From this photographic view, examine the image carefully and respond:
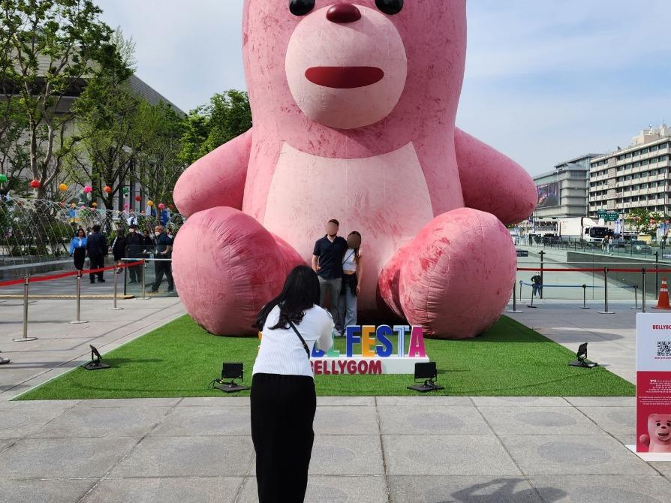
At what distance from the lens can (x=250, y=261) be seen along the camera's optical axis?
6901 mm

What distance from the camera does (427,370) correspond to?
5505 millimetres

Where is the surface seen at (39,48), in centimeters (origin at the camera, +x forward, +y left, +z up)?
(1977, 913, 629)

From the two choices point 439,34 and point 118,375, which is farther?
point 439,34

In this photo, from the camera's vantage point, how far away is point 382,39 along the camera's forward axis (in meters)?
7.07

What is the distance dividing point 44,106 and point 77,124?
1061cm

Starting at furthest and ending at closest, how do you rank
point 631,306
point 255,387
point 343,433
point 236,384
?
1. point 631,306
2. point 236,384
3. point 343,433
4. point 255,387

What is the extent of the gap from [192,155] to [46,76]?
1261cm

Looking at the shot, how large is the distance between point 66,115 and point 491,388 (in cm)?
2131

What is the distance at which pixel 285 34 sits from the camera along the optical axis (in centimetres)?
751

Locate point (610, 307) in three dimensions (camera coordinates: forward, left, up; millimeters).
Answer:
(12398, -5498, -1116)

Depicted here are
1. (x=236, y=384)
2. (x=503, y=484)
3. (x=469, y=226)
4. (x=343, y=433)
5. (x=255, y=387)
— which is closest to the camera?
(x=255, y=387)

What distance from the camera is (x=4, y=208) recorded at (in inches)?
884

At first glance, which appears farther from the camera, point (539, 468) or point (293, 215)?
point (293, 215)

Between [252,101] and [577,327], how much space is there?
577cm

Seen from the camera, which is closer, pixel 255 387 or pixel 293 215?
pixel 255 387

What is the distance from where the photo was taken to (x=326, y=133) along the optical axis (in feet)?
25.1

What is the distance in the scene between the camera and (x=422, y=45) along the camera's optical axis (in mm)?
7472

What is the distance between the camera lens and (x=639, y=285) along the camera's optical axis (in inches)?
536

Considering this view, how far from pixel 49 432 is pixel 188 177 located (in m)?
4.86

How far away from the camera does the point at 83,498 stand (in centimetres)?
340

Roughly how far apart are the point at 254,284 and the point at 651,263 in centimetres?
990

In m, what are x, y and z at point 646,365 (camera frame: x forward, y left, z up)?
(3.95, -1.98, -0.73)
